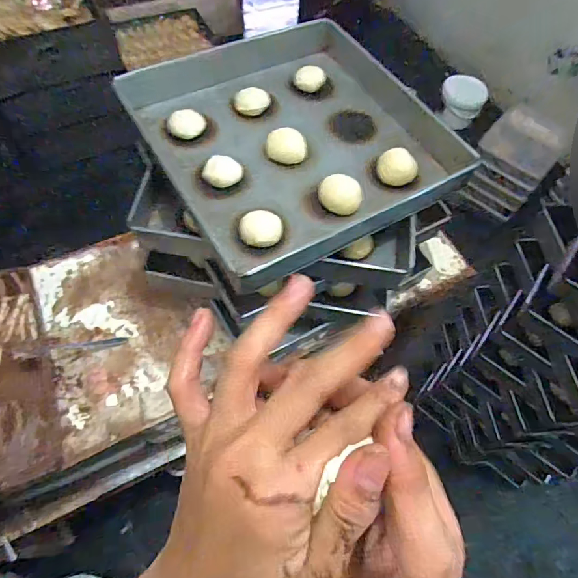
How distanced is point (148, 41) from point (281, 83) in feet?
6.27

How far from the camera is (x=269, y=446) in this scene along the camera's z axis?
0.19 m

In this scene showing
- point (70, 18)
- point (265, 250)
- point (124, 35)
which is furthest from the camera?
point (124, 35)

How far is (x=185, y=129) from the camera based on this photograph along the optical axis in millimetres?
711

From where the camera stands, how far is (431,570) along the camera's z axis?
17.8cm

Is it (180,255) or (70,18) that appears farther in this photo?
(70,18)

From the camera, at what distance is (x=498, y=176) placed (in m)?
1.92

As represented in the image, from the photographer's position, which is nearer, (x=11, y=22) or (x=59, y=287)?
(x=59, y=287)

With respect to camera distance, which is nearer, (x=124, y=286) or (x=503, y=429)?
(x=124, y=286)

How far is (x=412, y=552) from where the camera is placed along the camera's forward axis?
18.1 centimetres

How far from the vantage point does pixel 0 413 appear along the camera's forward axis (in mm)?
706

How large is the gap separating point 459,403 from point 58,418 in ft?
3.70

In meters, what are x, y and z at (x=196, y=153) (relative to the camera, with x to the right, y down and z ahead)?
(-0.149, -0.217, 0.715)

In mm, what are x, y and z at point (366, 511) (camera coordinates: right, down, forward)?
(32, 92, 183)

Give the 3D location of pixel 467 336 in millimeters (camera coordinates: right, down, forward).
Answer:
(534, 143, 1336)

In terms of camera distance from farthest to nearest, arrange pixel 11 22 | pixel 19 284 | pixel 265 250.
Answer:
pixel 11 22, pixel 19 284, pixel 265 250

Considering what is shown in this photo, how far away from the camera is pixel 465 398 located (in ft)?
4.40

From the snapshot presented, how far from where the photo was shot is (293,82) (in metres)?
0.80

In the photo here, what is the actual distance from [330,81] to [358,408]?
766 mm

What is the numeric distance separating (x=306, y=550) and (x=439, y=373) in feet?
4.40

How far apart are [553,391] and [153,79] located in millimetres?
1023

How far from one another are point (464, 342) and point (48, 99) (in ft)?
6.25

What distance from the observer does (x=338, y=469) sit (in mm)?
187
